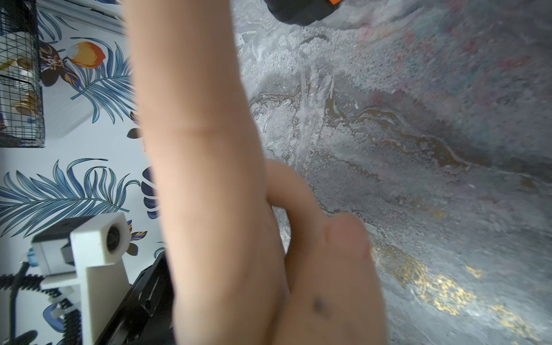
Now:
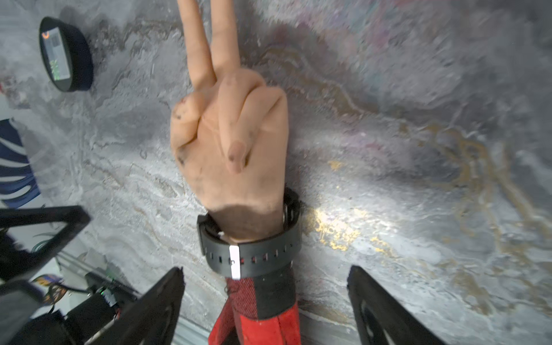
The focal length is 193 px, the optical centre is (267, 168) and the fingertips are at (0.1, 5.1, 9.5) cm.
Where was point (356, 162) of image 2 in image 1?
[464, 214]
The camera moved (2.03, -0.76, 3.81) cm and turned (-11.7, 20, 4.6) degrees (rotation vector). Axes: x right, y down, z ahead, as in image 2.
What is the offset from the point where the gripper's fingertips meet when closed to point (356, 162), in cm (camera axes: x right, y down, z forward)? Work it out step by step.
Match in image 1: (464, 214)
Lens distortion: small
Without the rotation = (464, 214) rotated by (11.7, -20, -4.6) degrees = (358, 158)
Shift in y = 158 − 162 = -4 px, too small to triangulate
Depth by eye ≈ 14.3 cm
Right of the camera = (x − centre x) × depth ÷ focal length = (356 − 267) × 14.3 ÷ 193 = 6.6 cm
Down from the camera = (y − centre y) × depth ÷ focal length = (162 − 168) × 14.3 ÷ 193 = -0.4 cm
From the fingertips = (right, down, depth) − fingertips = (6.6, -0.4, 14.3) − (0.1, 5.1, 9.5) = (6.5, -5.5, 4.8) cm
Would the fingertips close on that exact spot? no
